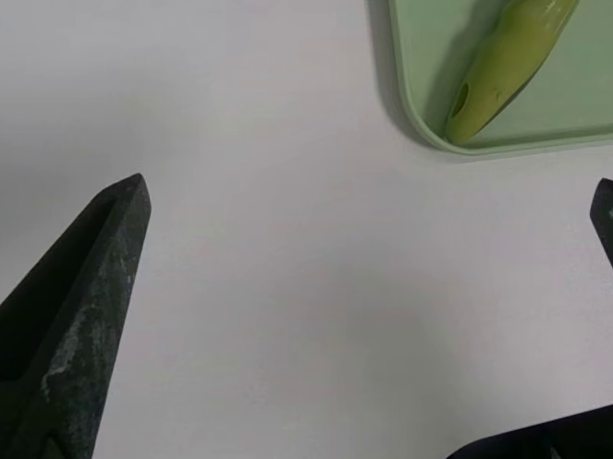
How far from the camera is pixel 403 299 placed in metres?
0.287

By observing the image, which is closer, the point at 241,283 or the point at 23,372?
the point at 23,372

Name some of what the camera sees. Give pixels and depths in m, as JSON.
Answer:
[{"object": "brush handle", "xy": [532, 36], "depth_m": 0.265}]

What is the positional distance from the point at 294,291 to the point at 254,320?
0.022 m

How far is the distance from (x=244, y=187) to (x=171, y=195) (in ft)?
0.105

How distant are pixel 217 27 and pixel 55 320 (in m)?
0.210

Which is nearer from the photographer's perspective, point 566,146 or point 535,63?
point 535,63

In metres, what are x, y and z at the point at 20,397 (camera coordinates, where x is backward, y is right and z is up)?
(-0.068, -0.032, -0.019)

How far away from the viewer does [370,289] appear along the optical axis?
282 mm

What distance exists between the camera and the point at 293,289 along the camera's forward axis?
27.4 centimetres

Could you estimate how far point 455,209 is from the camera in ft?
0.955

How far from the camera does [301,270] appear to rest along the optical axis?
0.275m

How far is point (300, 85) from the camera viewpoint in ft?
0.893

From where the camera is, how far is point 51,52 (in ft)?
0.815

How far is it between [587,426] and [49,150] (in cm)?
37.3

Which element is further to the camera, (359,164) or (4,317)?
(359,164)

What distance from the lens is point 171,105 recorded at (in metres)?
0.260

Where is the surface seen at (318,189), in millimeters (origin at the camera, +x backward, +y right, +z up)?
(-276, 6, 18)
